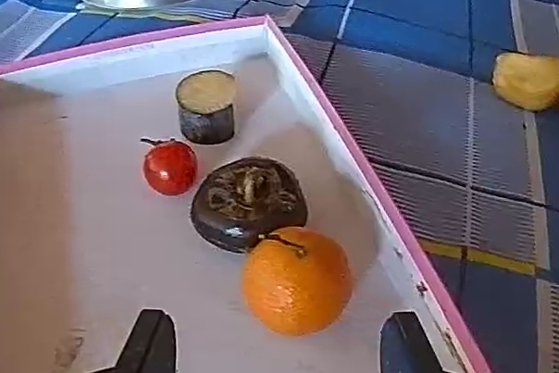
- If I drag the orange located at <297, 275> straight away from the red tomato located at <168, 167>, which way does it move in the image, left or right?
(a) left
(b) right
- b
- Is the right half of the image free of the red tomato located at <168, 167>?
(a) yes
(b) no
- a
